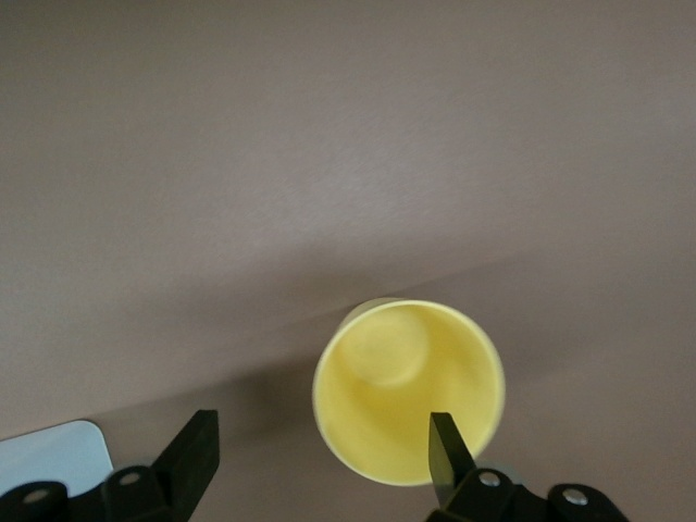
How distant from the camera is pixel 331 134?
24.3 centimetres

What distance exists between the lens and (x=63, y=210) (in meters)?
0.240

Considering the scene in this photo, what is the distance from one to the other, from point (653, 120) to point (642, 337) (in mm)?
133

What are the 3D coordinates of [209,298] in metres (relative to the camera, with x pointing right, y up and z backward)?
(-0.084, -0.019, -0.248)

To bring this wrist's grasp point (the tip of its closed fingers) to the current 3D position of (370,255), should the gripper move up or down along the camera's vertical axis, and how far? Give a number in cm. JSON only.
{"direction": "up", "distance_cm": 6.9}

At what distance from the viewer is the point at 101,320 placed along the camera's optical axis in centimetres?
24.7

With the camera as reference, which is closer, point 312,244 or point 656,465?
point 312,244

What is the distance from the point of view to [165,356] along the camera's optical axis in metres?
0.250

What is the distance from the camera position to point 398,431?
0.217 m

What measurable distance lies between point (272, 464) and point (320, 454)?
3.0 cm

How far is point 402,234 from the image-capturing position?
25.0 centimetres

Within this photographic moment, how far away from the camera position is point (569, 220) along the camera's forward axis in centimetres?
25.4

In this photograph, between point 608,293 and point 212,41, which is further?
point 608,293

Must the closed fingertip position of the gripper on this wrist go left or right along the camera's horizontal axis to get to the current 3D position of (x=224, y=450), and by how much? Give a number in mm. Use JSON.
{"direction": "left", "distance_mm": 67}

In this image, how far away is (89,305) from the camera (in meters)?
0.246

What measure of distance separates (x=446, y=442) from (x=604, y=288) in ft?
0.613

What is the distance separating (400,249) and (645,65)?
181 mm

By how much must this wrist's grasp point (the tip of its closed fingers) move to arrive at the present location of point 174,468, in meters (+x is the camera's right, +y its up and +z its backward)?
(-0.039, 0.006, 0.048)

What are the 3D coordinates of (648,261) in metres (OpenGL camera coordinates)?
(0.184, 0.003, -0.258)

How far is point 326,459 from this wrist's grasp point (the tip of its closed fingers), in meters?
0.112

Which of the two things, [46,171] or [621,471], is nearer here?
[46,171]

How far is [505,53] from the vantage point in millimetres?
243

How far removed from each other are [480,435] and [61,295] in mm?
241

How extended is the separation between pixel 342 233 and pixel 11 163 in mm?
191

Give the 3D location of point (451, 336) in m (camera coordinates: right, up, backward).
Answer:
(0.053, -0.037, -0.221)
